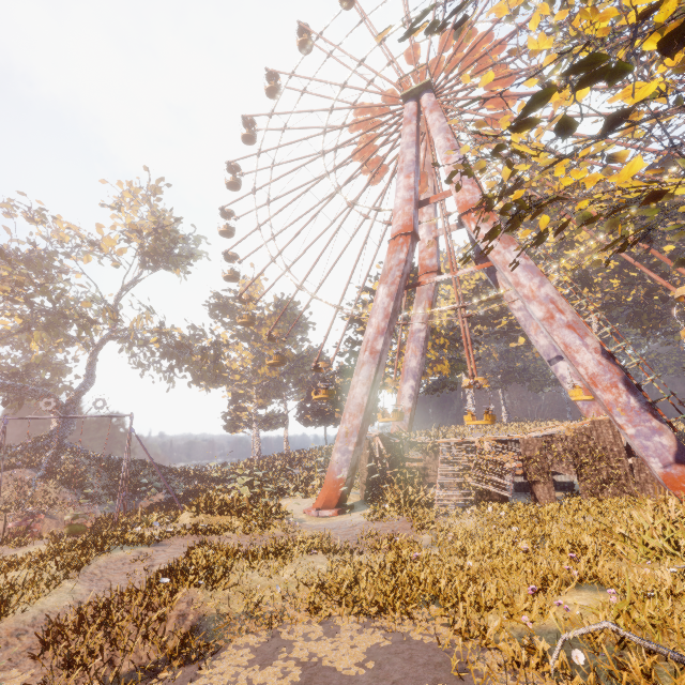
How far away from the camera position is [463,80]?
742cm

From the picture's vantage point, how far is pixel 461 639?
21.8 ft

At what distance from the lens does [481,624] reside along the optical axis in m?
6.87

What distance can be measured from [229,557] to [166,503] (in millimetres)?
19357

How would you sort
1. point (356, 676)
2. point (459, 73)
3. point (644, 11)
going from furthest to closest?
point (459, 73) → point (356, 676) → point (644, 11)

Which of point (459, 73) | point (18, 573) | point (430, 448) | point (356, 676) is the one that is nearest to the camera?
point (356, 676)

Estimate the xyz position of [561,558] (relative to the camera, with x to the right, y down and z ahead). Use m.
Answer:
(6.09, 6.00, 9.52)

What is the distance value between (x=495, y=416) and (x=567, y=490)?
5.45 metres

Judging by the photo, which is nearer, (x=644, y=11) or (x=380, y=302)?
(x=644, y=11)

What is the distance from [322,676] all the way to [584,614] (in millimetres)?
4983

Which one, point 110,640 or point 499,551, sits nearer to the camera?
point 110,640

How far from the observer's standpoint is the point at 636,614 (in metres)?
6.07

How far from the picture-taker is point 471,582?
7.97m

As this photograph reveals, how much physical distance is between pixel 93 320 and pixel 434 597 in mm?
34470

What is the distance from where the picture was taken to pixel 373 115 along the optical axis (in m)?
30.3

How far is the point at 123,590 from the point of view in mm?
9398

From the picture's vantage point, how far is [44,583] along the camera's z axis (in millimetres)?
8922

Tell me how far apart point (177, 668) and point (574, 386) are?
19094mm

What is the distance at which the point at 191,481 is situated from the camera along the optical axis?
3391 cm

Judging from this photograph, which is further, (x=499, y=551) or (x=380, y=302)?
(x=380, y=302)

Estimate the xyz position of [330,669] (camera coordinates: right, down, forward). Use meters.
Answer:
(-0.22, 5.82, 6.09)

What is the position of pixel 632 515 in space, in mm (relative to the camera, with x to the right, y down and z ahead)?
(9913, 5918, 11727)

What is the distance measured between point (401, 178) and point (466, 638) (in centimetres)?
2292
